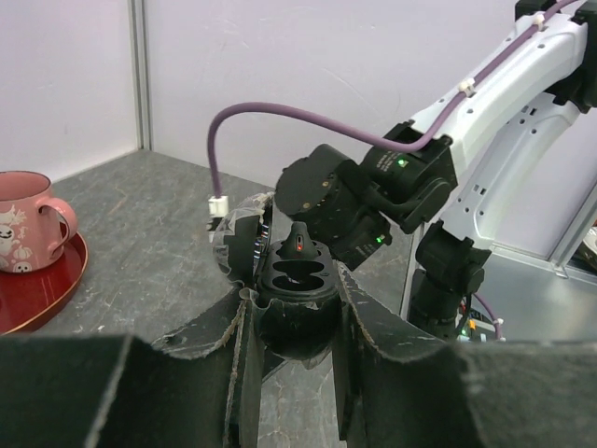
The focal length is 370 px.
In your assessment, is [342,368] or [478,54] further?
[478,54]

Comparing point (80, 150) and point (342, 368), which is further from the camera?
point (80, 150)

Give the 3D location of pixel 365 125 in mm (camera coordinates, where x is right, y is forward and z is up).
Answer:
(130, 776, 213)

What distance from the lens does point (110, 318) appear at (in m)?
0.464

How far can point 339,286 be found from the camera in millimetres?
117

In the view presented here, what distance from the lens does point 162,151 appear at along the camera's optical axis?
978 millimetres

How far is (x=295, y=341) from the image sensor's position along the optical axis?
0.341ft

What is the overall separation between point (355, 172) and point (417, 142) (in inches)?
2.95

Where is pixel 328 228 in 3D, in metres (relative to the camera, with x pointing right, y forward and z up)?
(0.020, 0.293, -0.002)

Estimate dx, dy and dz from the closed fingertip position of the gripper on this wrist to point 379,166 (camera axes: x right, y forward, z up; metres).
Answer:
(0.071, 0.188, 0.073)

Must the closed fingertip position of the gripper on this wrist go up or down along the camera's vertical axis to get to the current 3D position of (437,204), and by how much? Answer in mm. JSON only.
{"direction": "up", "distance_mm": 37}

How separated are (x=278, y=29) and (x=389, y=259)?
20.35 inches

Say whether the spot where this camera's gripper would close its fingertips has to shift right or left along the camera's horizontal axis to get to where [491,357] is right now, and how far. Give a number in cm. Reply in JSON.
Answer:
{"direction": "right", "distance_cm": 1.9}

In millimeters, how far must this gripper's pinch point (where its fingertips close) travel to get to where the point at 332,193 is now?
131

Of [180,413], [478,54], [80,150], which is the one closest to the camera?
[180,413]

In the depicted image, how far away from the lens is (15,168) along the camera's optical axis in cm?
67.7

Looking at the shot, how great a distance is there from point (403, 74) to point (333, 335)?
2.335ft

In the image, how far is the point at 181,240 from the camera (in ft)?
2.066

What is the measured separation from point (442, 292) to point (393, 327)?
1.530ft

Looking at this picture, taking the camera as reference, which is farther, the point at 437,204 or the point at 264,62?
the point at 264,62

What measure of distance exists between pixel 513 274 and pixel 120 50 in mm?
963

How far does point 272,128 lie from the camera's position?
844mm

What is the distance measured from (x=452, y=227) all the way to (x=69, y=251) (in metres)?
0.553

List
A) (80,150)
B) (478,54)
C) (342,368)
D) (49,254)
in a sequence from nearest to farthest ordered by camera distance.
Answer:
(342,368)
(49,254)
(478,54)
(80,150)

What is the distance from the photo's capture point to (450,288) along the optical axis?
496mm

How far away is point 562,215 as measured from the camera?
72.4 centimetres

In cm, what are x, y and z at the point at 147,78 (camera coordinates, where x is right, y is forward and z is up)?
(-38.5, 89.3, 36.1)
